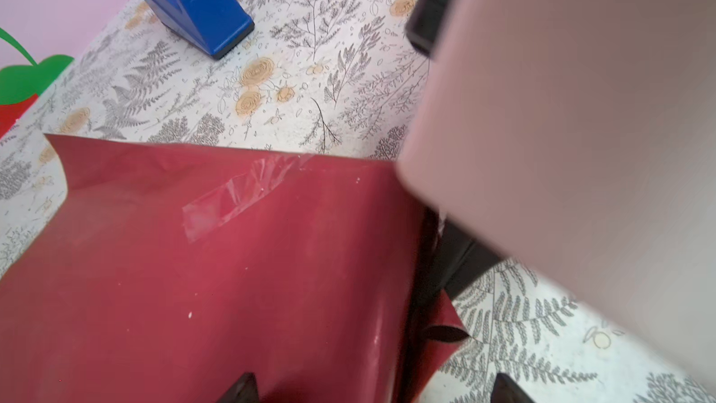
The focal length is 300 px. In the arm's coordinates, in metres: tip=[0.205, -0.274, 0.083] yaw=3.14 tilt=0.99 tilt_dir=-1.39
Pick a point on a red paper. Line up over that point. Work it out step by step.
Red paper: at (210, 264)
Where the gripper would land: (374, 390)
Offset right in the image ~ -0.072 m
Offset up in the image ~ 0.046 m
Image right, in the arm's axes = (cos(yaw), sin(yaw)) = (cos(3.14), sin(3.14)) = (-1.000, 0.002)
Image up, in the arm's axes = (-sin(yaw), cos(yaw)) = (-0.002, -1.000)
Move = offset right * image right + offset up * image up = -0.072 * (-1.000, 0.002) + 0.046 * (-0.002, -1.000) = (0.072, -0.046) m
Target = tip + move = (0.205, -0.274) + (0.072, -0.046) = (0.277, -0.320) m
Distance to move = sqrt(0.072**2 + (-0.046)**2) = 0.085 m
Lined up already (within 0.02 m)? 0.085 >= 0.02, so no
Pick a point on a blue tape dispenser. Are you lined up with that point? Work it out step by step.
Blue tape dispenser: at (192, 3)
Where the gripper would land: (374, 390)
Offset right in the image ~ -0.190 m
Offset up in the image ~ 0.319 m
Image right, in the arm's axes = (cos(yaw), sin(yaw)) = (cos(3.14), sin(3.14)) = (-1.000, 0.002)
Image up, in the arm's axes = (-sin(yaw), cos(yaw)) = (-0.002, -1.000)
Move = offset right * image right + offset up * image up = -0.190 * (-1.000, 0.002) + 0.319 * (-0.002, -1.000) = (0.189, -0.319) m
Target = tip + move = (0.205, -0.274) + (0.189, -0.319) = (0.394, -0.593) m
Distance to move = sqrt(0.189**2 + (-0.319)**2) = 0.371 m
Lined up (within 0.02 m)? 0.371 >= 0.02, so no
